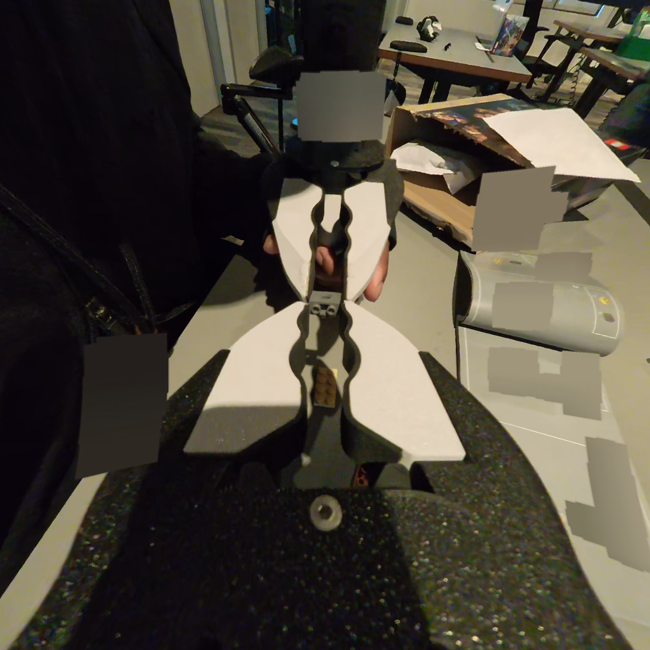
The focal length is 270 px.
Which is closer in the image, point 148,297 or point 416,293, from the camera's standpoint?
point 148,297

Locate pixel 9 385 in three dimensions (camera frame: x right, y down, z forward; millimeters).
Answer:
(-143, 27, 123)

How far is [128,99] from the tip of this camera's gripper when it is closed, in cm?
17.5

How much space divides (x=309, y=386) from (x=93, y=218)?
0.175 m

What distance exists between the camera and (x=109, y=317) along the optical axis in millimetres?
165

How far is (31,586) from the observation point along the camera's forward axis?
0.140 meters

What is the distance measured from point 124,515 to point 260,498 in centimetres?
2.6

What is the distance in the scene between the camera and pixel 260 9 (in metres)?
2.950

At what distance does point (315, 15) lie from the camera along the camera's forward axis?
142 mm

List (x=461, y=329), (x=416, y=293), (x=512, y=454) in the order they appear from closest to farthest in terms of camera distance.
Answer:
(x=512, y=454)
(x=461, y=329)
(x=416, y=293)

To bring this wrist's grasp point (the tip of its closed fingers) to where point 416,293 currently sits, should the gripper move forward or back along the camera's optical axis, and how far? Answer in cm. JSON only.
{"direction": "forward", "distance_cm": 14.8}

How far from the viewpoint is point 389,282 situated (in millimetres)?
299

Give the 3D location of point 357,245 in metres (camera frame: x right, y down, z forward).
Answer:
(0.018, -0.044, 0.152)

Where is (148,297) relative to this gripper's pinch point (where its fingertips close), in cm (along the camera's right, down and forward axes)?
(-12.3, -1.0, 4.6)

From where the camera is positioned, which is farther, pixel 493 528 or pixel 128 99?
pixel 128 99

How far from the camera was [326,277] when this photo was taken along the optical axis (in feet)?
0.767

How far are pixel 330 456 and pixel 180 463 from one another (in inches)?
5.81

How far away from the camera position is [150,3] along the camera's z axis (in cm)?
17.8

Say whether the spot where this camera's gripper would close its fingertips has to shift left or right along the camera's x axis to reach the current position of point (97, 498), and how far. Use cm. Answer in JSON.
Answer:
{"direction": "left", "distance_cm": 4.6}

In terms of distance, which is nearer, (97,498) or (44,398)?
(97,498)

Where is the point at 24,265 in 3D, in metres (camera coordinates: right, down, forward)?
(-0.132, -0.026, 0.119)

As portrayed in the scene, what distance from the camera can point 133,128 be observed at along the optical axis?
0.172 metres

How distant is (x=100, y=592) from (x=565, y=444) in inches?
10.90

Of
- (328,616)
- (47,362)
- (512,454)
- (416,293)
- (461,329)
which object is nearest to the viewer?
(328,616)

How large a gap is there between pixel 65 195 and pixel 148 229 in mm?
61

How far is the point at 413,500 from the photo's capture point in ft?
0.170
